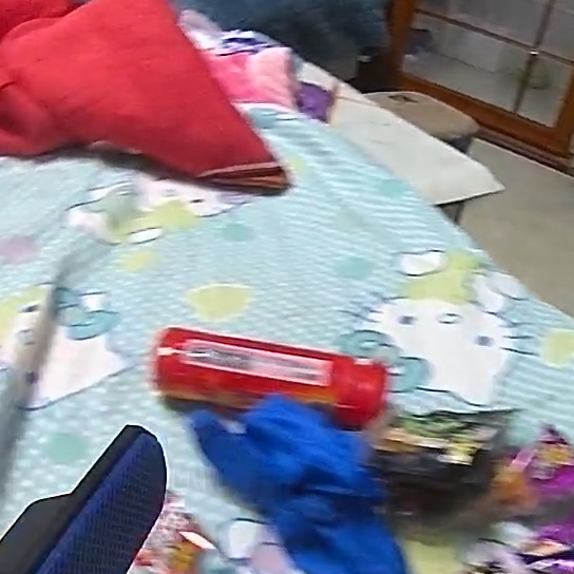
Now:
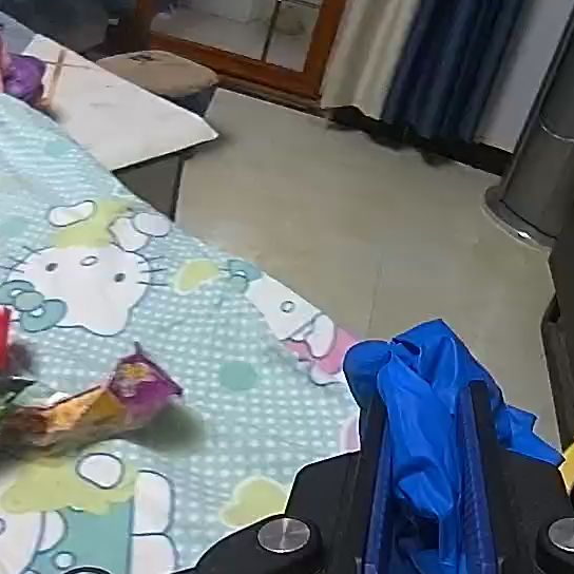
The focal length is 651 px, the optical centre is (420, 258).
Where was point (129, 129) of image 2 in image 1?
[414, 170]
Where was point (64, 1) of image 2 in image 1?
[320, 33]
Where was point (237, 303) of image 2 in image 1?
out of view
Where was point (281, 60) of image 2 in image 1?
[533, 114]
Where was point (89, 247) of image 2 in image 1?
[446, 303]
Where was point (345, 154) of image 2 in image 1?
out of view
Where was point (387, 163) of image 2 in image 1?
out of view
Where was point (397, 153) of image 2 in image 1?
out of view
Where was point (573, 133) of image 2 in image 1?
out of view
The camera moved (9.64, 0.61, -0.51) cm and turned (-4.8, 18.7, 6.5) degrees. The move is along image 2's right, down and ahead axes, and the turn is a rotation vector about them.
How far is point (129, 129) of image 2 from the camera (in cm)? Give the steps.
In image 1: (414, 170)
Lens distortion: too large to triangulate
Depth by eye ≈ 83.4 cm
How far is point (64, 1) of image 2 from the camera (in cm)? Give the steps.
In image 1: (320, 33)
Lens distortion: too large to triangulate
Depth by eye ≈ 167.3 cm
